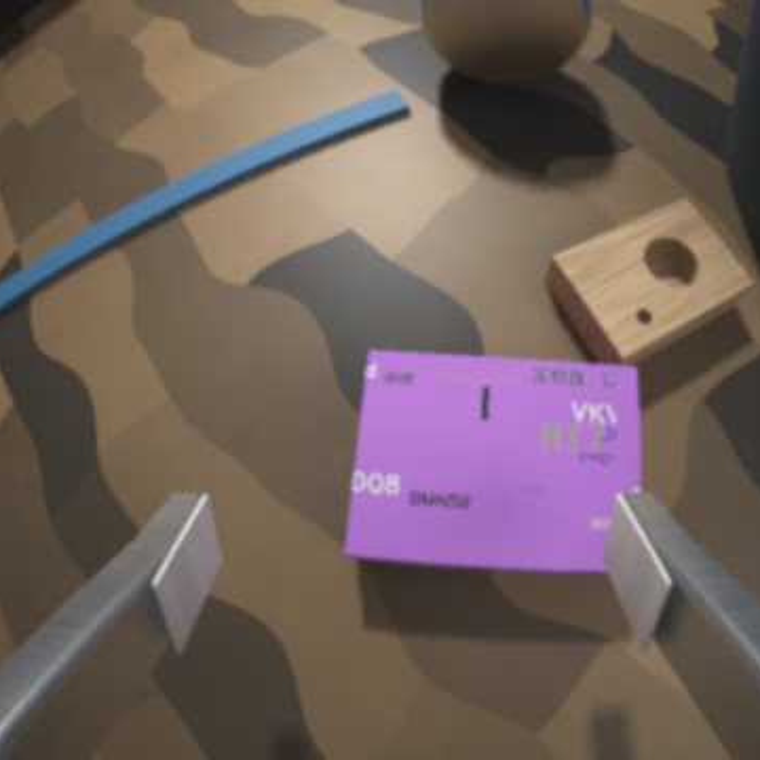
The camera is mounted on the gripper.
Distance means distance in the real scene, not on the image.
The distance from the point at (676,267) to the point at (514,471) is 12.0 cm.
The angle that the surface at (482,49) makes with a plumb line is 0 degrees.
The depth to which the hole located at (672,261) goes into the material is 1.2 cm.
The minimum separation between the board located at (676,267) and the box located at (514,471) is 0.5 cm.
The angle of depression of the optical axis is 68 degrees.
